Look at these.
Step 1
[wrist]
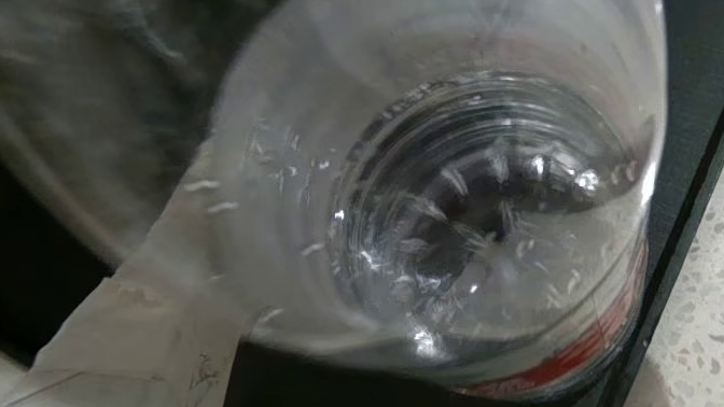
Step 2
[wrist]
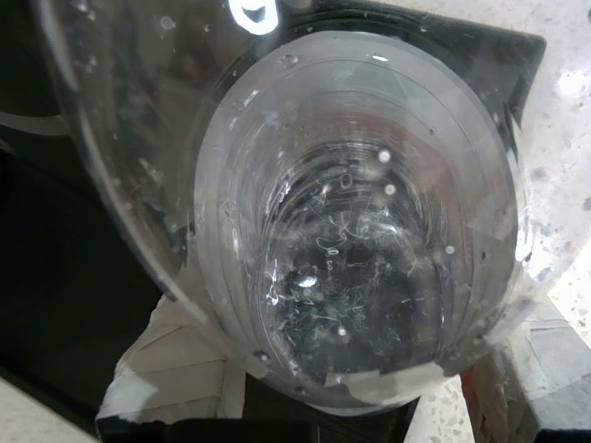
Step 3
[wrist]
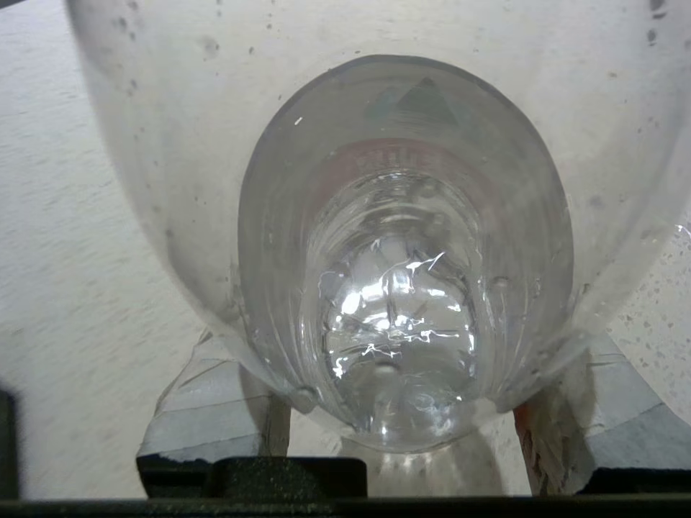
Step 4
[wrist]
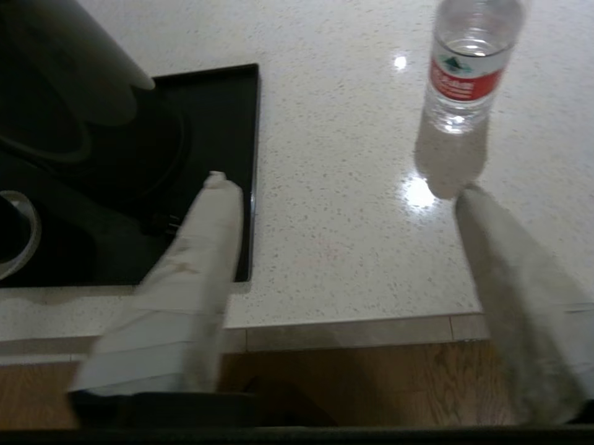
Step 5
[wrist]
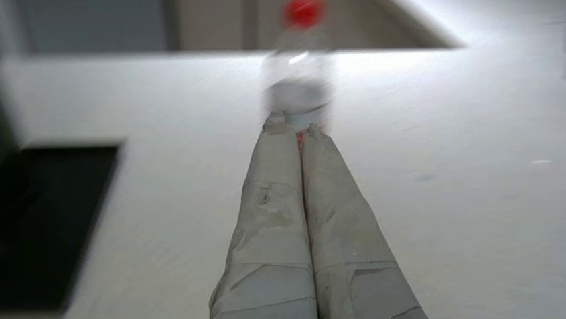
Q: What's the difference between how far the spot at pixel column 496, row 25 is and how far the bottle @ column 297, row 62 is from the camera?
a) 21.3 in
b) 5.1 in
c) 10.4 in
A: a) 21.3 in
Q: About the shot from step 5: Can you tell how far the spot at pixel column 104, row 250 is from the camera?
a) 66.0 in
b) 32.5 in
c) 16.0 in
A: c) 16.0 in
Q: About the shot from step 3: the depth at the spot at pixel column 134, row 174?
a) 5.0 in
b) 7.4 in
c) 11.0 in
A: c) 11.0 in
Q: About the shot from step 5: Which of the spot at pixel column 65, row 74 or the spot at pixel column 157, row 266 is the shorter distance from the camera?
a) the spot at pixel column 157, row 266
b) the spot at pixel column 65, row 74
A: a) the spot at pixel column 157, row 266
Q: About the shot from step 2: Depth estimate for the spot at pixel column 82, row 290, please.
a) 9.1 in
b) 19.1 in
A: a) 9.1 in
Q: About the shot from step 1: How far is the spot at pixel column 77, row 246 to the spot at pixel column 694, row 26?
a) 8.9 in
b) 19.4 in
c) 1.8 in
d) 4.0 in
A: a) 8.9 in
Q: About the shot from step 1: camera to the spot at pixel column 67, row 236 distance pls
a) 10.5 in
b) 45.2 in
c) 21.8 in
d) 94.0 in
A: a) 10.5 in
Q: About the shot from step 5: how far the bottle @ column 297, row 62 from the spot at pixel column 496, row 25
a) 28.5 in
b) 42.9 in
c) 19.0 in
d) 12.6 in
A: a) 28.5 in
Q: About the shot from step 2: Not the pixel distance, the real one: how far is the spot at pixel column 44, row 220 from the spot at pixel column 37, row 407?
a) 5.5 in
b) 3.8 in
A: b) 3.8 in
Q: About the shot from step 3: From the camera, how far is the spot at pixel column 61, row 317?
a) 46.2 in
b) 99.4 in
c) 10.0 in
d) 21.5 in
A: c) 10.0 in
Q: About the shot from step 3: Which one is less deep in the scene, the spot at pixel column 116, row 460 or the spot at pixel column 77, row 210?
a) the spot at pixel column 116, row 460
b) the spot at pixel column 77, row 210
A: a) the spot at pixel column 116, row 460
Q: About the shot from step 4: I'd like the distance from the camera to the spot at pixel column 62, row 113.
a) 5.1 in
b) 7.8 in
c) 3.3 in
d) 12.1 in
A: d) 12.1 in
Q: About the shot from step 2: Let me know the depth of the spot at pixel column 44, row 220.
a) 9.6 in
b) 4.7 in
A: a) 9.6 in
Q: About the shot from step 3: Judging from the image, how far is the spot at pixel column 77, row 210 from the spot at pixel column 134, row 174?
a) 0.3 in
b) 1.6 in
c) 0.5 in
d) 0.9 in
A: b) 1.6 in
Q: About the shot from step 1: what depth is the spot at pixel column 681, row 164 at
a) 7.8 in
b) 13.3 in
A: a) 7.8 in
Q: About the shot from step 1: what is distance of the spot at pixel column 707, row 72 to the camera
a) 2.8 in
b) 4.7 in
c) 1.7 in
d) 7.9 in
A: d) 7.9 in
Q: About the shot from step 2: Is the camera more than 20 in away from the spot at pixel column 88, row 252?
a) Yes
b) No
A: b) No
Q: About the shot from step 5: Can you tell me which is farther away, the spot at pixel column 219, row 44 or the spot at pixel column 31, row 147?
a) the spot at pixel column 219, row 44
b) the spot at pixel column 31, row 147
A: a) the spot at pixel column 219, row 44
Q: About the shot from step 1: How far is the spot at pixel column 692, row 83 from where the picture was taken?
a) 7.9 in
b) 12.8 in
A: a) 7.9 in
